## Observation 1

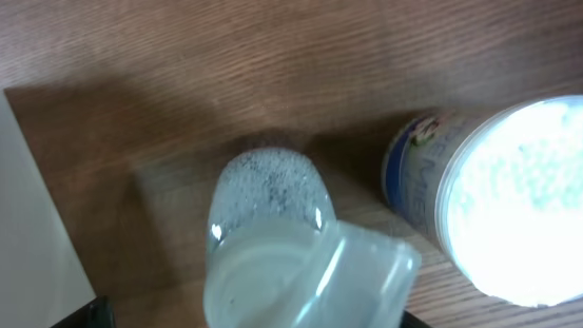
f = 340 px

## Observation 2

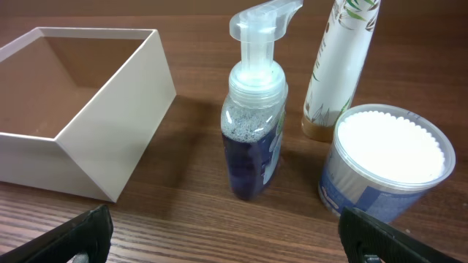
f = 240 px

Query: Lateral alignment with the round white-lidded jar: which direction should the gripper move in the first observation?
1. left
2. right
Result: 2.
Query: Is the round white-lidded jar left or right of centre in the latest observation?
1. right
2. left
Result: 1.
